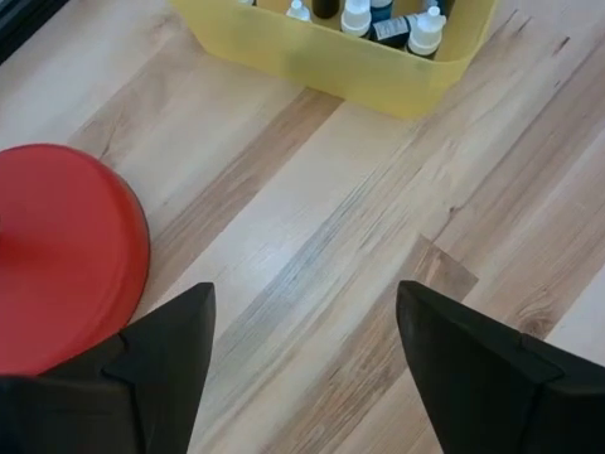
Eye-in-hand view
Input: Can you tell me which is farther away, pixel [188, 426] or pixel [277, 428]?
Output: Pixel [277, 428].
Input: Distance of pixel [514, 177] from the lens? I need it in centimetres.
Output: 25.1 centimetres.
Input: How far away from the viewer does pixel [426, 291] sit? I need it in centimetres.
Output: 10.0 centimetres.
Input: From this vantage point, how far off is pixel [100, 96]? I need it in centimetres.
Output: 28.2 centimetres.
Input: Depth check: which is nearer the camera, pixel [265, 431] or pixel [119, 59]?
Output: Pixel [265, 431].
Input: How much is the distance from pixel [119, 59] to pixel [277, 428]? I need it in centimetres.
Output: 27.1 centimetres.
